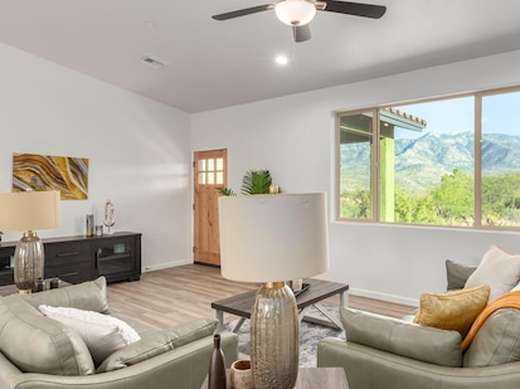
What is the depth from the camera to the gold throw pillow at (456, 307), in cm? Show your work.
Edges: (417, 307), (485, 307)
Real span parallel to the image plane ≈ 31.1 cm
Apparent span = 485 - 417 = 68 px
Focal length ≈ 390 px
Distance from the camera = focal length * real span / apparent span = 390 * 31.1 / 68 = 178.4 cm
